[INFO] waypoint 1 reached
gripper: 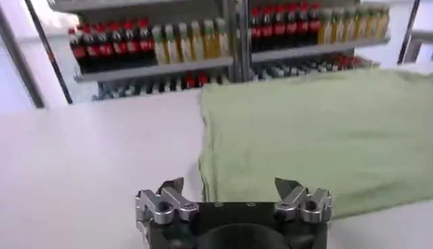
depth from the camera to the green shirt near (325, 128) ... 1.3 ft
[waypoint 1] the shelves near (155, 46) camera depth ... 4.0 ft
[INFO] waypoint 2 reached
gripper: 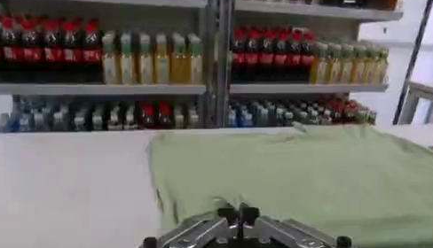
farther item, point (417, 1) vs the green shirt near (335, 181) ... Point (417, 1)
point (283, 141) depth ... 2.0 ft
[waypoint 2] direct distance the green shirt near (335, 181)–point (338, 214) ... 0.3 ft
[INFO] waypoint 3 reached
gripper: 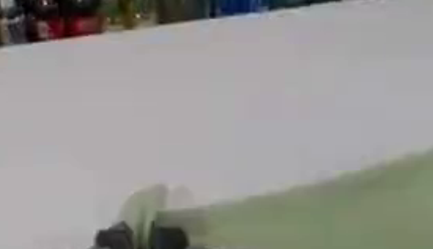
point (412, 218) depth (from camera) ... 0.9 ft
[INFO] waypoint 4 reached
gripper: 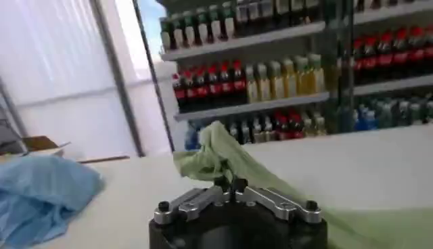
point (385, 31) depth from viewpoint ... 4.3 ft
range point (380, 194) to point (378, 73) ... 3.6 ft
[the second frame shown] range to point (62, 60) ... 3.9 ft
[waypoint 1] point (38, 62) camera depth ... 5.7 ft
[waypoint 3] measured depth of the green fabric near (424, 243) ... 0.8 ft
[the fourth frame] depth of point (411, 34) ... 3.7 ft
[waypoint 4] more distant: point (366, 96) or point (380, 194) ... Point (366, 96)
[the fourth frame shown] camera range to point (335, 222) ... 1.1 ft
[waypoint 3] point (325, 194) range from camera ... 0.9 ft
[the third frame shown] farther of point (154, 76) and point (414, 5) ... Point (414, 5)
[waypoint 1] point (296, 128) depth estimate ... 1.3 ft
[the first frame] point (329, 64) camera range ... 4.9 ft
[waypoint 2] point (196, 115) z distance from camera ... 4.6 ft
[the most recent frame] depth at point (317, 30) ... 3.7 ft
